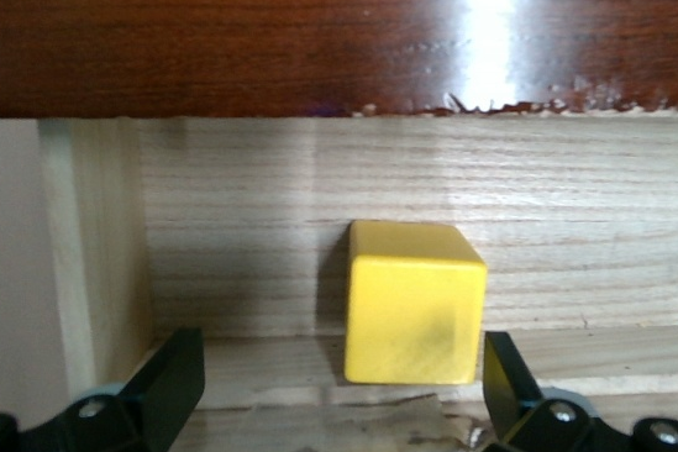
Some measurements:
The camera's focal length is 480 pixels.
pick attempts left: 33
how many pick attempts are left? 33 attempts
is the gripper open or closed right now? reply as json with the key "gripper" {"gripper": "open"}
Along the direction of approach, how far does the block at (416, 300) lie ahead of the tips? Roughly 1.2 cm ahead of the tips.
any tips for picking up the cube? grip it by two opposite sides
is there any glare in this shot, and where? yes, on the dark glossy wood up top
How far across, left or right, is the block at (416, 300) from the jaws? About 2.4 cm right, I think.
